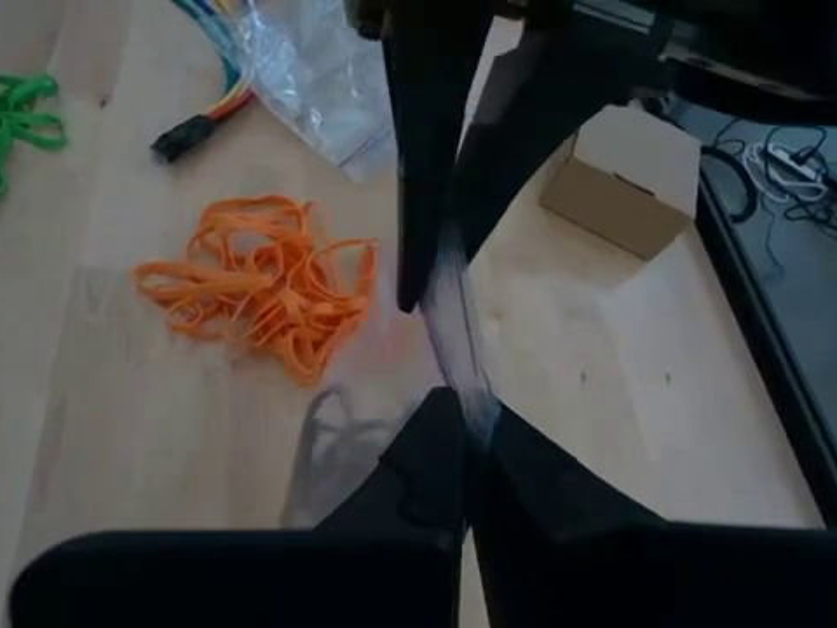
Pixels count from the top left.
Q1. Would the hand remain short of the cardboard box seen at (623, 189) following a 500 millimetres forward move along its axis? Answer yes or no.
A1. No.

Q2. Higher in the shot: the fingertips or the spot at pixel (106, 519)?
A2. The fingertips.

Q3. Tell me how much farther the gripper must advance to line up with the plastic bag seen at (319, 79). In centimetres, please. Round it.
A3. 38 centimetres.

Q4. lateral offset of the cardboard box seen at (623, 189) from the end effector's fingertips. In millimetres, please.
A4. Right 151 millimetres.

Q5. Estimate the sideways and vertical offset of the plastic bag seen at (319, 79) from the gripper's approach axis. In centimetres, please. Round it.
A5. Left 7 centimetres, up 7 centimetres.

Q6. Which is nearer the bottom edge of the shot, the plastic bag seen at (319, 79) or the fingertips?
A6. The fingertips.

